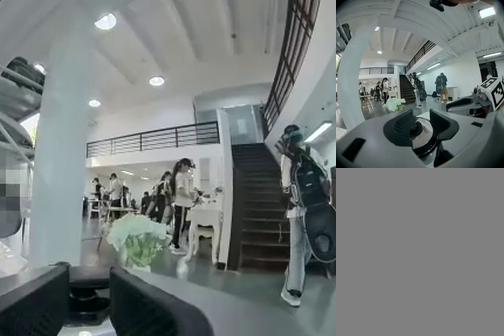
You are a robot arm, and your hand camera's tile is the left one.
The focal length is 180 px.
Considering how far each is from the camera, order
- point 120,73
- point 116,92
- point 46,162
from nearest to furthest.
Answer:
point 46,162 → point 120,73 → point 116,92

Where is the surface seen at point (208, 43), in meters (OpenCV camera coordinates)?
(1.659, -4.179, 5.898)

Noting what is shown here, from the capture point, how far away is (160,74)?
7123 millimetres

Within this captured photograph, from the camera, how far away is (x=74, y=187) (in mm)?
930

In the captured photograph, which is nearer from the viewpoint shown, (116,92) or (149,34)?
(149,34)

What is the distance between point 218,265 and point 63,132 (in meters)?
2.397

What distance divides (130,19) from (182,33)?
5.666ft

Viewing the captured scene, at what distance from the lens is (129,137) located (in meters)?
7.208

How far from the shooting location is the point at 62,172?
0.865 metres

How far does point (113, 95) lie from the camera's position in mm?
7427

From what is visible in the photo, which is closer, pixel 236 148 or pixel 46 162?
pixel 46 162

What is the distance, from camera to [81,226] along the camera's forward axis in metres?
0.959

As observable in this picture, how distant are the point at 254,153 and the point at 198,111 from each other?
2.693 metres

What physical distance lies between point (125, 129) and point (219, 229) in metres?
5.875

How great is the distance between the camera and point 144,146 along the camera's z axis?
716.0cm

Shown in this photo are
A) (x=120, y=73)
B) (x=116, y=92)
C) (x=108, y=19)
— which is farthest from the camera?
(x=116, y=92)

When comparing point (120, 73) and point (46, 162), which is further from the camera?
point (120, 73)

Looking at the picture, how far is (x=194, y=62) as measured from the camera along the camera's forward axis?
6.795 m

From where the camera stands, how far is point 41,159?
2.715 feet

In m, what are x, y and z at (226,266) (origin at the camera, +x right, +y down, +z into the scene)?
(0.829, 1.218, 2.246)

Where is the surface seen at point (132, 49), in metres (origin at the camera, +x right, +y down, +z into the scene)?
(-0.898, -4.091, 5.608)

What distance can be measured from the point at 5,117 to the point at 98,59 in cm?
611.1

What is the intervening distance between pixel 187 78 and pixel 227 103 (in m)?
1.734
